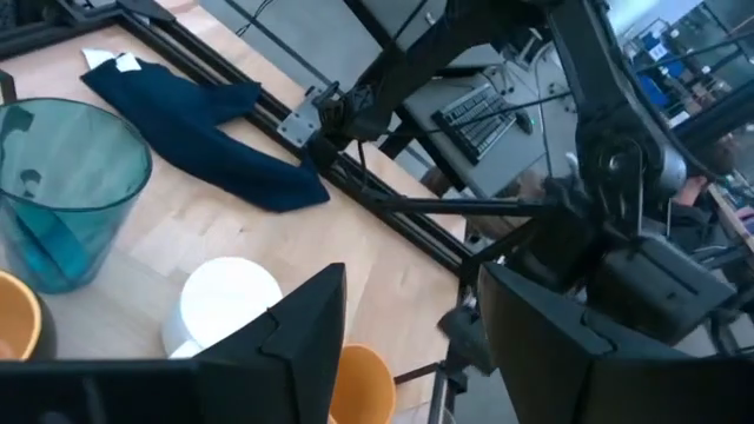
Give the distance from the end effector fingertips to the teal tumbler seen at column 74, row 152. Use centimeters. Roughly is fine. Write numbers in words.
Thirty centimetres
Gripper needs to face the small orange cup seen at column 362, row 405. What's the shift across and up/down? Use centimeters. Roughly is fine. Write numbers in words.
Left three centimetres, then down twenty-four centimetres
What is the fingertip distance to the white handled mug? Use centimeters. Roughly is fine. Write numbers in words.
Twenty-six centimetres
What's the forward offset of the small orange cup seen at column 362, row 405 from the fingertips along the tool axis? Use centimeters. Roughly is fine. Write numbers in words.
Nineteen centimetres
